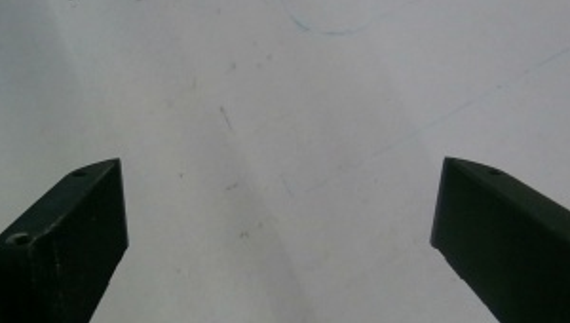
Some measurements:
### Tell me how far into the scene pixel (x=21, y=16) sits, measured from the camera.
22.7 cm

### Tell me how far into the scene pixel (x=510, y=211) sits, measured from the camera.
8.1 cm

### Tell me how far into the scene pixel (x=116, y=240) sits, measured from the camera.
9.1 cm

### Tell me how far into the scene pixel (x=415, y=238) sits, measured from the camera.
24.1 cm

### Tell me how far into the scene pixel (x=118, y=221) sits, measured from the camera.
9.3 cm

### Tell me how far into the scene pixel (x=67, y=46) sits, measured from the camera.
22.8 cm

